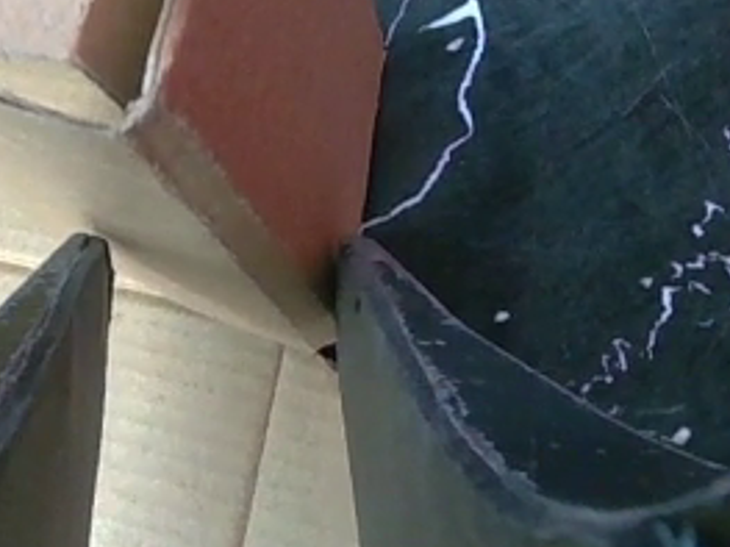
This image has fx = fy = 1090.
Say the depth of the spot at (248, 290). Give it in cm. 14.0
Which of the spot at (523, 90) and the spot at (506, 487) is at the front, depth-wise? spot at (506, 487)
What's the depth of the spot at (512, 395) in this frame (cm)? 9.5
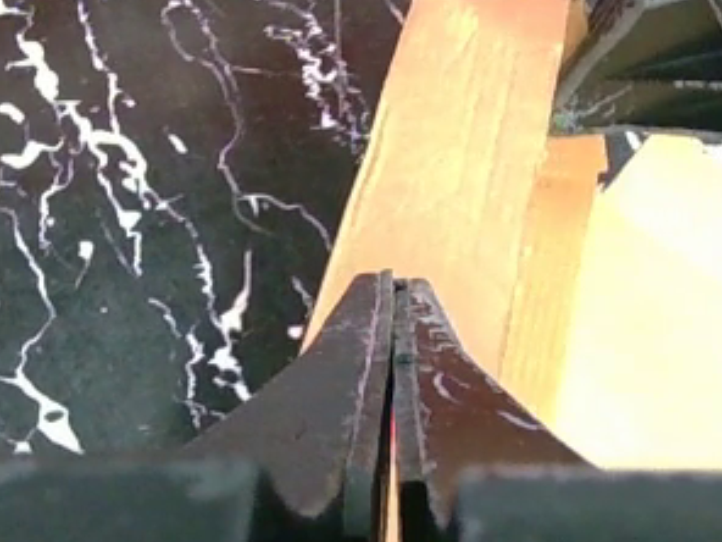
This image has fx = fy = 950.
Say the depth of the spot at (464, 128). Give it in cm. 25.7
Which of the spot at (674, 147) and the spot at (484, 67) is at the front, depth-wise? spot at (484, 67)
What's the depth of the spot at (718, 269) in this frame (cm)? 44.3
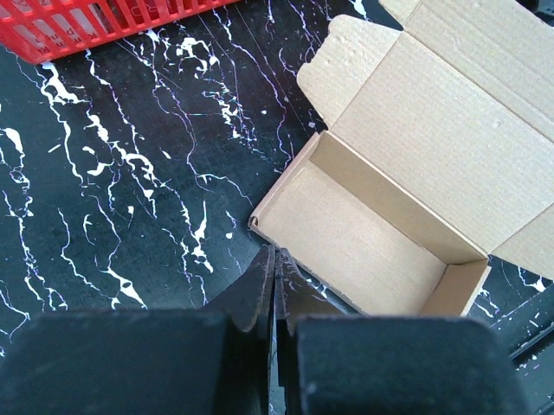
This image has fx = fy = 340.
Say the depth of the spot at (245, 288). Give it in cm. 9.4
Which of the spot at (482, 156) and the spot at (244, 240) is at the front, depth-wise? spot at (482, 156)
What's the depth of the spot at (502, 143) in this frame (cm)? 24.9
